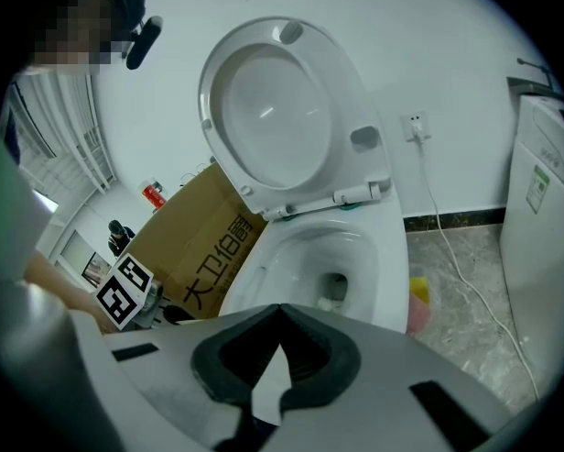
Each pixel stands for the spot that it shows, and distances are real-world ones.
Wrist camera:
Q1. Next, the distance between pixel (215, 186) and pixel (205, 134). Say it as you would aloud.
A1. One hundred sixty-eight millimetres.

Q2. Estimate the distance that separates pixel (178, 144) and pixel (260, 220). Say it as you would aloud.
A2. Seven hundred forty-one millimetres.

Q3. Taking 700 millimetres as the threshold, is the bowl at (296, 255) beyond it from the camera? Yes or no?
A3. No.

